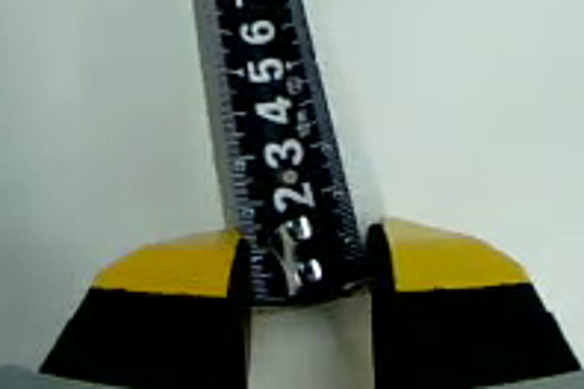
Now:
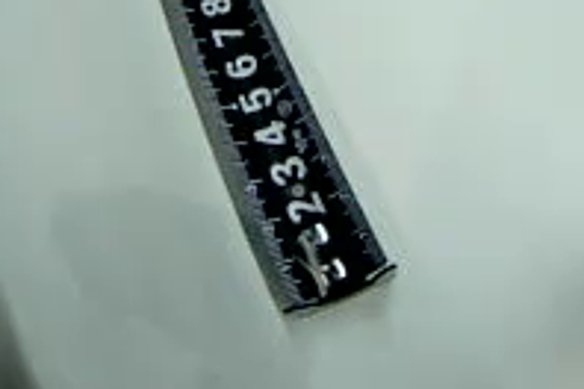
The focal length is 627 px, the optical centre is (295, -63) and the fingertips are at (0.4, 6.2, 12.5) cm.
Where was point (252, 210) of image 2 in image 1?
[236, 188]
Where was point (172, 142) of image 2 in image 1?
[168, 97]
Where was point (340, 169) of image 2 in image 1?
[339, 163]
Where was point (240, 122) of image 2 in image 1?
[243, 90]
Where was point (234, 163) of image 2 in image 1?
[228, 133]
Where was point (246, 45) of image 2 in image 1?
[267, 11]
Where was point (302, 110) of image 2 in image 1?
[312, 91]
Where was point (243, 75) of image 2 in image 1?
[257, 41]
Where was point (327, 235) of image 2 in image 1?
[310, 231]
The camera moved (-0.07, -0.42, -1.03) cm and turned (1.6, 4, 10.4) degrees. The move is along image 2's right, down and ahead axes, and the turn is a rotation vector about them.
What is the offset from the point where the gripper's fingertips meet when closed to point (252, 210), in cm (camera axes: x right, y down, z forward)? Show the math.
In image 1: (236, 188)
Lens distortion: too large to triangulate
Estimated depth ≈ 13.2 cm
Right of the camera ≈ -1.0 cm
Down from the camera ≈ 6.2 cm
Offset = (right, down, depth) - fingertips = (-1.0, 6.2, 13.2) - (0.4, 6.2, 12.5) = (-1.4, 0.0, 0.7) cm
Between the fingers? maybe
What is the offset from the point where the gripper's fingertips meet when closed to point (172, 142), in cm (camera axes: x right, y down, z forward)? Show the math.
In image 1: (168, 97)
Lens distortion: too large to triangulate
Estimated depth ≈ 15.7 cm
Right of the camera ≈ -3.2 cm
Down from the camera ≈ 5.4 cm
Offset = (right, down, depth) - fingertips = (-3.2, 5.4, 15.7) - (0.4, 6.2, 12.5) = (-3.6, -0.8, 3.2) cm
Between the fingers? no
